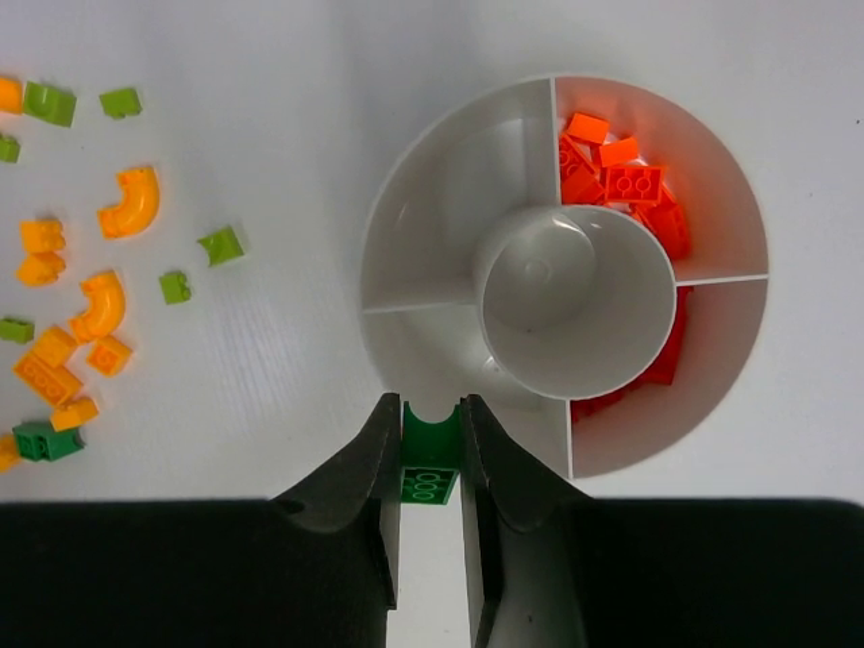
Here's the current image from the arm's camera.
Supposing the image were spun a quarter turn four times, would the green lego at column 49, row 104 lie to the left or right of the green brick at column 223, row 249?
left

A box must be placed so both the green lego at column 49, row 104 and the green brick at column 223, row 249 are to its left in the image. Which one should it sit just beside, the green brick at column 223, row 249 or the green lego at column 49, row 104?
the green brick

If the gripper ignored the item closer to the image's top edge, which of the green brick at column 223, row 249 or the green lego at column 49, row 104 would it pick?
the green brick

